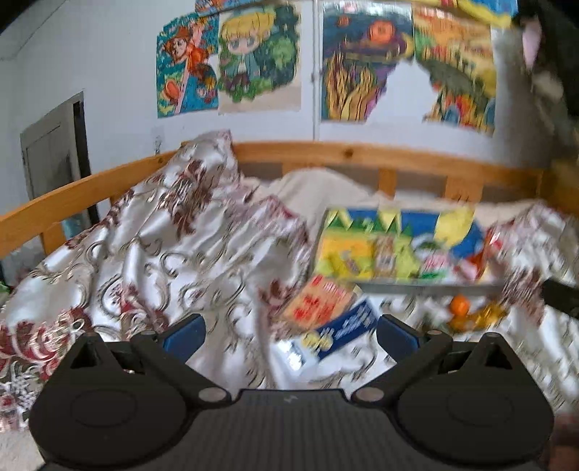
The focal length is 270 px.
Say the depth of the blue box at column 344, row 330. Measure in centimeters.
Close to 33.3 centimeters.
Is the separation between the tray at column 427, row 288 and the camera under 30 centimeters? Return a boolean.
false
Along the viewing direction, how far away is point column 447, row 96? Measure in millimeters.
I'd say 565 millimeters.
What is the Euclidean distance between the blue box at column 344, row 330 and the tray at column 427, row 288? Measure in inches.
Looks like 6.6 inches.
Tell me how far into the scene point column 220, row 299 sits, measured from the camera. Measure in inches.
Its depth is about 13.9 inches.
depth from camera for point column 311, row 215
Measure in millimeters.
The depth is 609 millimeters.
